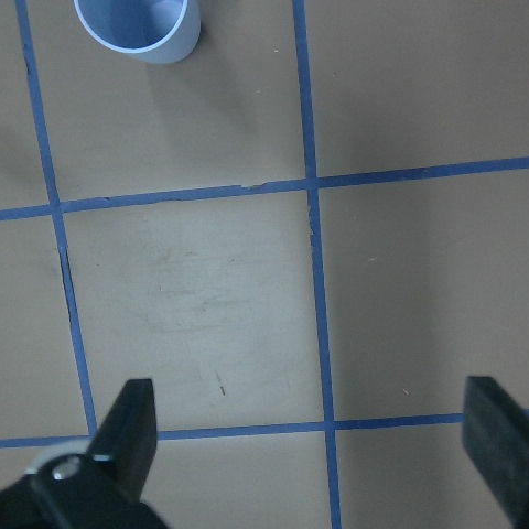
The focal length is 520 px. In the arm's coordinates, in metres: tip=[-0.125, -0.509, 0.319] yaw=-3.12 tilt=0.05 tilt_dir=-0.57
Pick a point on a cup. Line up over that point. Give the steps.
Cup: pixel (153, 27)
Where the gripper would land: (305, 243)
Error right in the image ~ -0.127 m
Error up in the image ~ 0.188 m
Image right, in the arm's axes = (cos(yaw), sin(yaw)) = (cos(-3.12), sin(-3.12)) = (-1.000, -0.022)
Image up, in the arm's axes = (-sin(yaw), cos(yaw)) = (0.022, -1.000)
Move = error right * image right + error up * image up = -0.127 * (-1.000, -0.022) + 0.188 * (0.022, -1.000) = (0.131, -0.185) m
New position = tip + move = (-0.125, -0.509) + (0.131, -0.185) = (0.006, -0.694) m
Length of the move = sqrt(0.131**2 + (-0.185)**2) = 0.227 m
Lined up already (within 0.02 m)? 0.227 >= 0.02, so no
